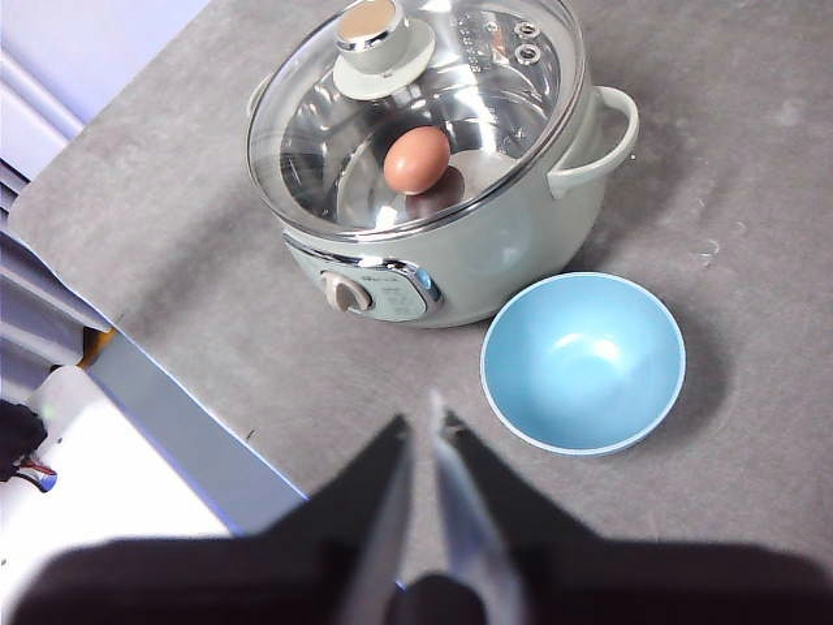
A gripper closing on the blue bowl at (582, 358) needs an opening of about twelve centimetres.
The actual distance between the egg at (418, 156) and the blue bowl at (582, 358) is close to nineteen centimetres.
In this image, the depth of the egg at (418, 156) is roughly forty-four centimetres.
